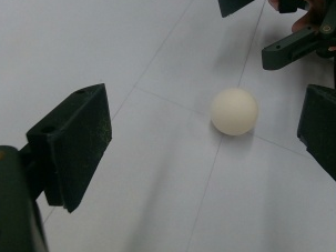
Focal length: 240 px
[request] For my lab report, what is the width of the ball at <235, 111>?
Options: 76 millimeters | 38 millimeters
[reply] 38 millimeters
[request] Tell me how far into the scene the ball at <235, 111> sits, measured from the camera.
Options: 190 millimeters | 119 millimeters | 75 millimeters | 302 millimeters
[reply] 190 millimeters
